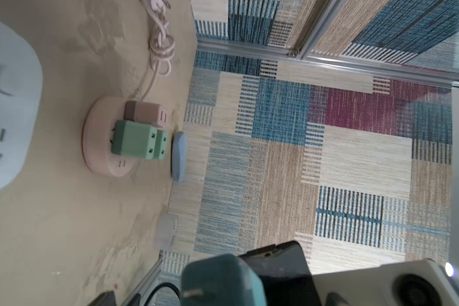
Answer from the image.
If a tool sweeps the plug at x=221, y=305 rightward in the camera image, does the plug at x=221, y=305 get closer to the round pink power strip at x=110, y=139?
no
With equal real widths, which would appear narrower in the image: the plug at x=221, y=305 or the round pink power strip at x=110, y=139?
the round pink power strip
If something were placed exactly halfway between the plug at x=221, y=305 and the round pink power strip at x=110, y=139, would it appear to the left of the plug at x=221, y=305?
yes
